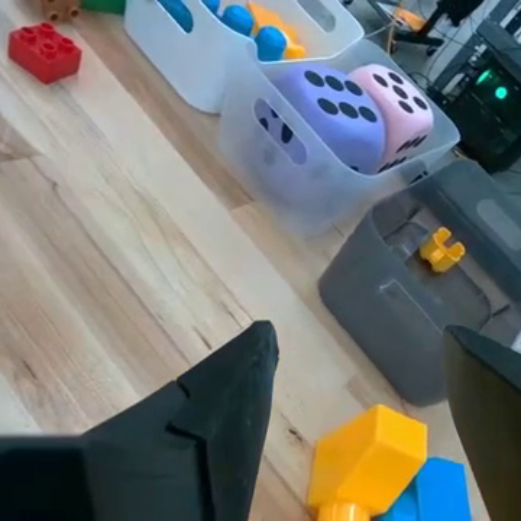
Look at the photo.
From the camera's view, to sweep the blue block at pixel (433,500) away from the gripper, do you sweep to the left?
No
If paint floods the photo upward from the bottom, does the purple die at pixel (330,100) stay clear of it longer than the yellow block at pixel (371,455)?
Yes
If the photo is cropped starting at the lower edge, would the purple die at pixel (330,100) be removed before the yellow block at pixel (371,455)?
No
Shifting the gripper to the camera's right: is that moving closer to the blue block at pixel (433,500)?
Yes
